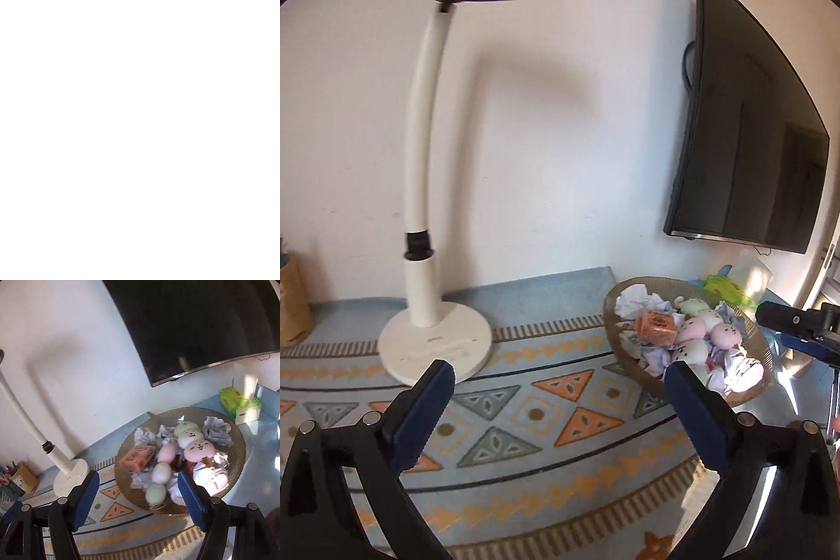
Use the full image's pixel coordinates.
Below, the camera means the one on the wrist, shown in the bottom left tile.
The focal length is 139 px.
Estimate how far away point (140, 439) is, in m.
0.311
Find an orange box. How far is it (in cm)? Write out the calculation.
Location: (138, 458)
Edge pixels: (126, 469), (150, 445)
Apparent span = sqrt((150 - 126)**2 + (469 - 445)**2) = 34 px
True span ~ 6.4 cm
Depth = focal length * true span / apparent span = 139 * 6.4 / 34 = 26.2 cm
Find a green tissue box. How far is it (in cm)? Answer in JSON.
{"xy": [240, 402], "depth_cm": 29.4}
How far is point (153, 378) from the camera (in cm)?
29.8
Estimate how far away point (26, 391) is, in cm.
31.9
